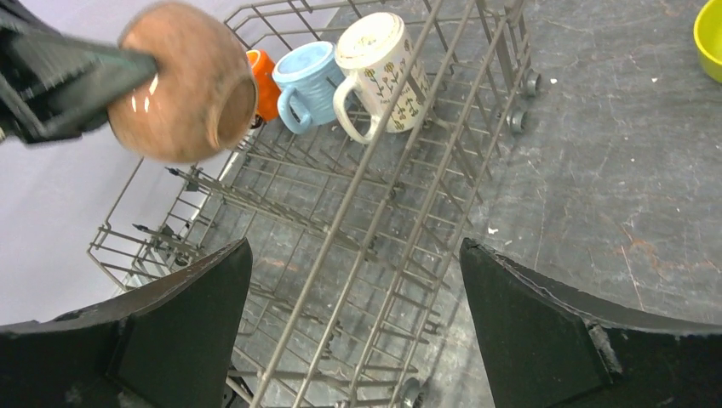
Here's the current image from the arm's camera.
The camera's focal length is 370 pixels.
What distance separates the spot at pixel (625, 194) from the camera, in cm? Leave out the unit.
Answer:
36.4
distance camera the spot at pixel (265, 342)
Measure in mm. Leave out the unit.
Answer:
517
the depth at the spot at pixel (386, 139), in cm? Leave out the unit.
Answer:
54.0
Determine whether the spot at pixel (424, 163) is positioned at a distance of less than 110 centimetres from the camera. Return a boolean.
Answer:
true
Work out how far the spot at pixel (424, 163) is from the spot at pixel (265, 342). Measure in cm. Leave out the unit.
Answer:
33.3
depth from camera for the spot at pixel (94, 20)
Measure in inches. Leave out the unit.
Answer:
21.5
